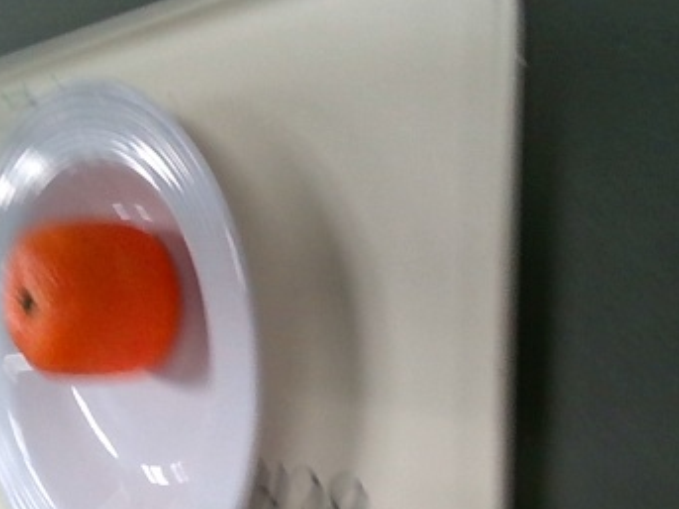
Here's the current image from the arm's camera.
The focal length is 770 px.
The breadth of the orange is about 7 cm.
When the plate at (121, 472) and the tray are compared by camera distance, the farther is the plate.
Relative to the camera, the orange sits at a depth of 28 cm.
